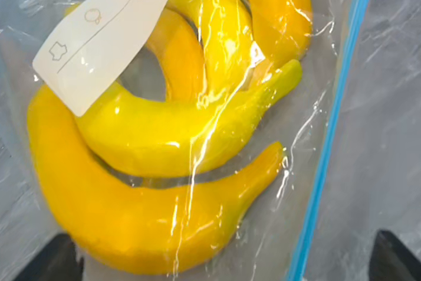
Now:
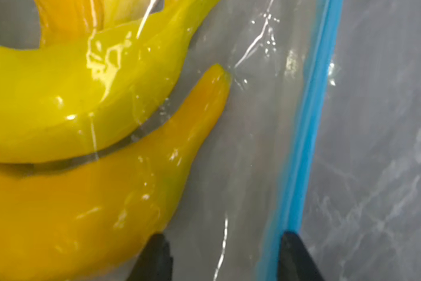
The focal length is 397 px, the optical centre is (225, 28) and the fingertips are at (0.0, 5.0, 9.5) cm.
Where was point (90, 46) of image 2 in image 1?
[199, 100]
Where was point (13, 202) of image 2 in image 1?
[128, 194]
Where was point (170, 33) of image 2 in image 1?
[249, 106]
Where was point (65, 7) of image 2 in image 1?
[184, 85]
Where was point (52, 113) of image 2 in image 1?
[167, 134]
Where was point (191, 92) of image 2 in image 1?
[256, 158]
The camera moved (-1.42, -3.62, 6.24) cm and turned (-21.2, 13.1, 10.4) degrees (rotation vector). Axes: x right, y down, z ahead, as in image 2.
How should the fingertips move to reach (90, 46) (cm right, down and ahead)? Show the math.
In image 1: (199, 100)
Lens distortion: small, but non-square pixels can throw off triangulation
Depth by eye ≈ 12.1 cm
Right of the camera = (x - centre x) · depth / focal length = (90 - 225) · 12.1 / 397 = -4.1 cm
Down from the camera = (y - centre y) · depth / focal length = (46 - 28) · 12.1 / 397 = 0.5 cm
Offset = (right, down, depth) - fingertips = (-4.1, 0.5, 12.1) - (0.0, 5.0, 9.5) = (-4.1, -4.5, 2.6) cm
Between the fingers? no
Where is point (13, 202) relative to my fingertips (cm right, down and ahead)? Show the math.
In image 1: (128, 194)
Lens distortion: small
With the camera's turn undone = (128, 194) rotated by (21.2, -13.1, -10.4) degrees = (57, 67)
Disparity in y = 67 - 202 = -135 px
Pixels from centre = 67 - 28 = 39 px
Depth = (focal length · move down - pixels from centre · move ahead) / disparity = (397 · (-3.62) - 39 · 6.24) / (-135) = (-1437.14 - 243.36) / (-135) = -1680.5 / (-135) = 12.4 cm
Right of the camera ≈ -6.6 cm
Down from the camera ≈ 5.1 cm
Offset = (right, down, depth) - fingertips = (-6.6, 5.1, 12.4) - (0.0, 5.0, 9.5) = (-6.6, 0.1, 2.9) cm
Between the fingers? no
